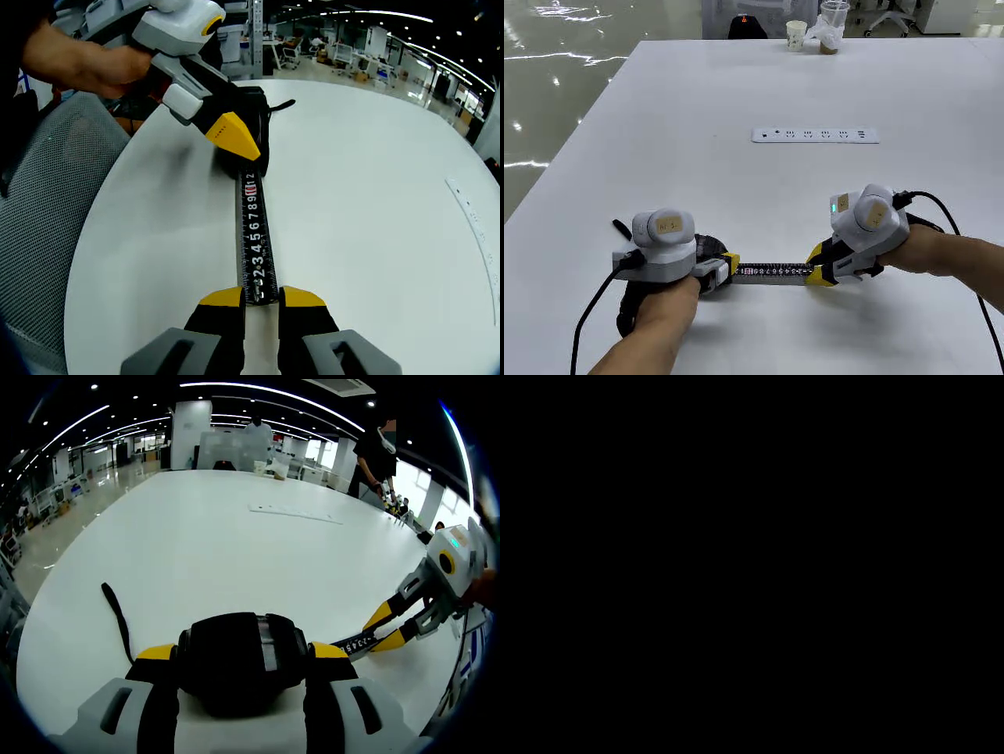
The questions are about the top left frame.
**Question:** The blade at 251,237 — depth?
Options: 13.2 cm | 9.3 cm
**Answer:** 13.2 cm

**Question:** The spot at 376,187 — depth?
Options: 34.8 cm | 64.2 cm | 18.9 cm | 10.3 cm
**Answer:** 18.9 cm

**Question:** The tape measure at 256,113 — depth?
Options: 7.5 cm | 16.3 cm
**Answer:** 16.3 cm

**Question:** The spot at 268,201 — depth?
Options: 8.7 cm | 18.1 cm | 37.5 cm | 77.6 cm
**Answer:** 18.1 cm

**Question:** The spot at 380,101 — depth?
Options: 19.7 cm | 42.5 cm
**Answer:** 42.5 cm

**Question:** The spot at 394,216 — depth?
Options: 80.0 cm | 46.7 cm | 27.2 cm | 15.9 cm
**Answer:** 15.9 cm

